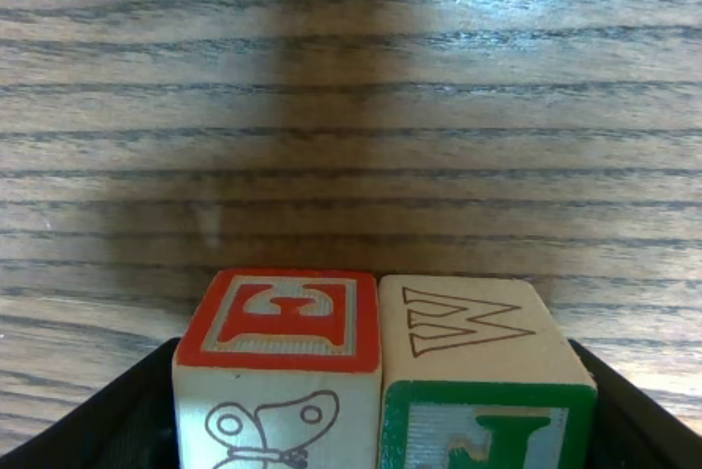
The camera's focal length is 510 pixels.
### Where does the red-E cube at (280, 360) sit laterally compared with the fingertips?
0.4 inches left

